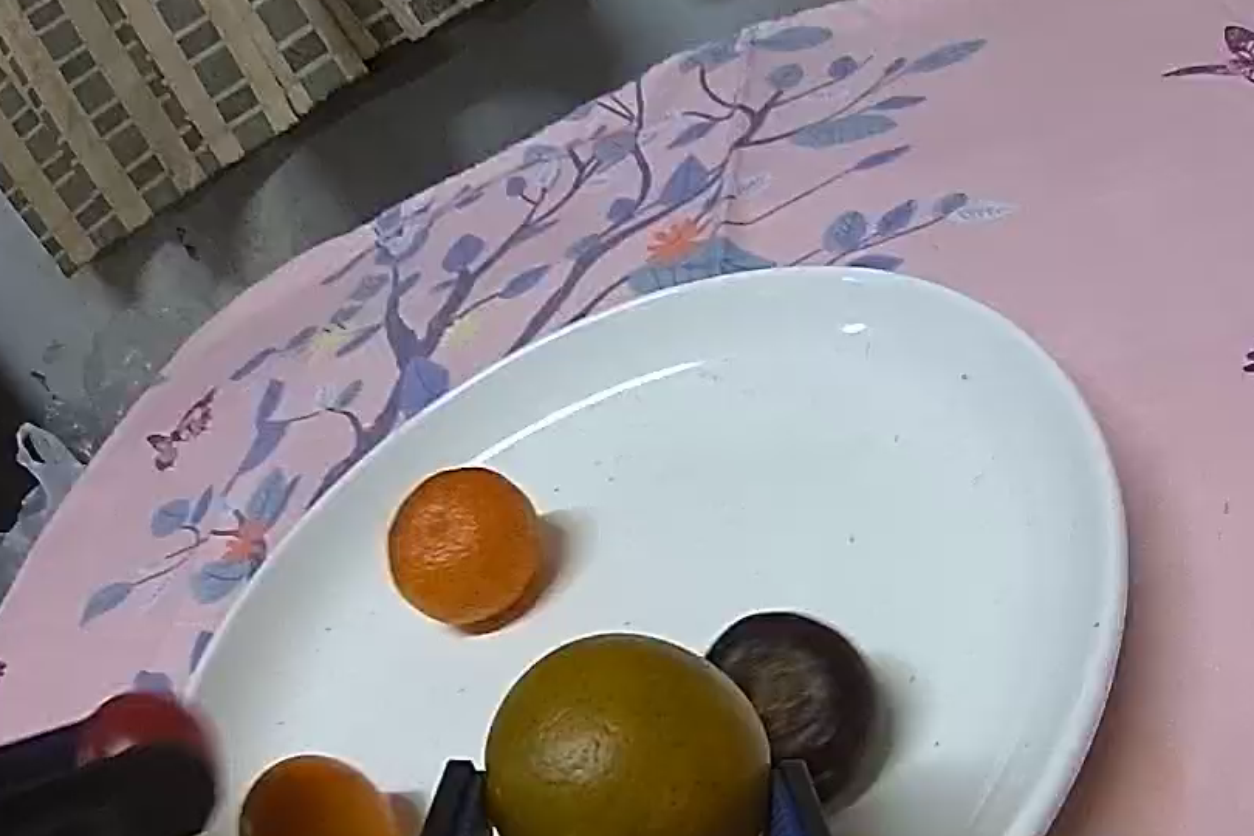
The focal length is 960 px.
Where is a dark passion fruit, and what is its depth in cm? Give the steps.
Pixel: (802, 703)
Edges: (758, 615), (859, 769)
Size in pixels = √((859 − 758)² + (769 − 615)²) = 184 px
Physical size ≈ 3.6 cm
Distance = focal length × physical size ÷ size in pixels = 960 × 3.6 ÷ 184 = 18.8 cm
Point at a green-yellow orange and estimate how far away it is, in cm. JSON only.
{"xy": [627, 773], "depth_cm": 10.7}
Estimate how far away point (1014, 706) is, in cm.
16.5
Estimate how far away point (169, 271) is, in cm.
123.9
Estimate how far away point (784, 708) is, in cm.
17.4
